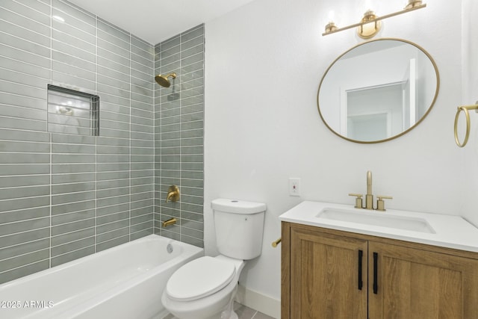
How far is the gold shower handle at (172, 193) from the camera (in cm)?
222.5
